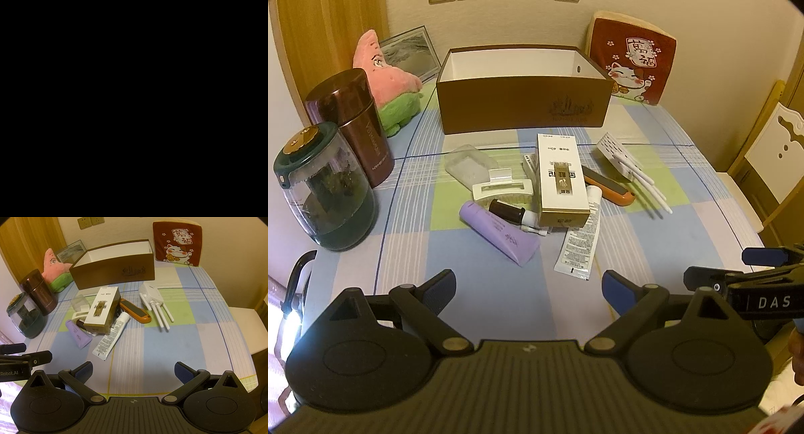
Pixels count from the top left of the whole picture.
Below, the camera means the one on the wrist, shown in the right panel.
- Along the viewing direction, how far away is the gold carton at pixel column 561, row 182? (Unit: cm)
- about 31.0 centimetres
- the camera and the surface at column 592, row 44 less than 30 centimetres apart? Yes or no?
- no
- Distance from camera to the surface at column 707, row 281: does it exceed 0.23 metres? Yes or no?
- no
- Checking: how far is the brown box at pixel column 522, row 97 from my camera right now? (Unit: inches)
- about 16.8 inches
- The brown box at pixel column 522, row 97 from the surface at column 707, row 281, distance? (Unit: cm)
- about 41.3 centimetres
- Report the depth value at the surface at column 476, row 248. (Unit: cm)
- about 31.5 centimetres
